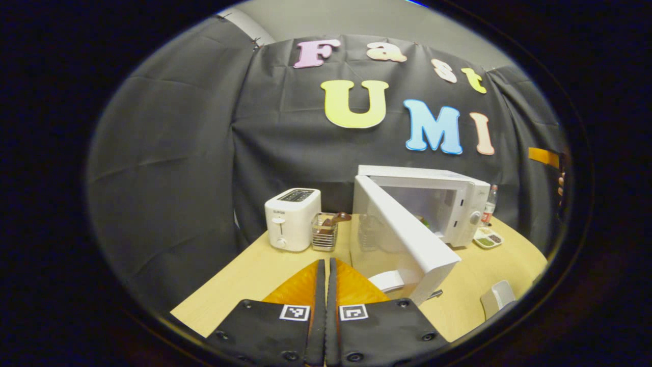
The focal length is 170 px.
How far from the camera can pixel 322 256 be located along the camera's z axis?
455 mm

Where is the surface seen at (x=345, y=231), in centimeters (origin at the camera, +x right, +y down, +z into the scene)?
(7.3, 20.0, 61.7)

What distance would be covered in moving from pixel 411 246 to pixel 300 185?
2.434ft

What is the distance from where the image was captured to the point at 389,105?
70.2 cm

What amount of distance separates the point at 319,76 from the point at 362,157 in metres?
0.580

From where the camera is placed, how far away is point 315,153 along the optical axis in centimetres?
78.2

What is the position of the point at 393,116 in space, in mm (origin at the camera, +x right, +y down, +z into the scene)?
(339, -402, 707)

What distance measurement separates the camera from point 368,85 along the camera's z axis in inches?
27.24

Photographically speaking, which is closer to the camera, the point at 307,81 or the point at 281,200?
the point at 281,200

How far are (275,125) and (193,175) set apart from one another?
50.0 cm

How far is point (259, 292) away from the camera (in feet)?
0.922

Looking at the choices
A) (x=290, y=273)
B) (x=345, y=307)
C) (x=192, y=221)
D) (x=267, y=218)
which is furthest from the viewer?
(x=192, y=221)

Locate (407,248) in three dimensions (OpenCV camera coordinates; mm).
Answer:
(66, 58, 113)

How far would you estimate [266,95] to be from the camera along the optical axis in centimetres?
75.2

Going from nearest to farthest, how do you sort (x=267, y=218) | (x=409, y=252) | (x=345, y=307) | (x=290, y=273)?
(x=345, y=307), (x=409, y=252), (x=290, y=273), (x=267, y=218)

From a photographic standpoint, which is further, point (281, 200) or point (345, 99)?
point (345, 99)

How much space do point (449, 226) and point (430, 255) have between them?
46.1cm

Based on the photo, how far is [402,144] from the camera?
2.390 ft

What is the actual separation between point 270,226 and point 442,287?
1.748 ft

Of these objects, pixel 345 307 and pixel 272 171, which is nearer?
pixel 345 307

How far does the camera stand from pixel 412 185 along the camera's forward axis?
39.9 centimetres

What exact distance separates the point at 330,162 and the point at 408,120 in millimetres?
484

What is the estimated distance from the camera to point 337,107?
0.728m
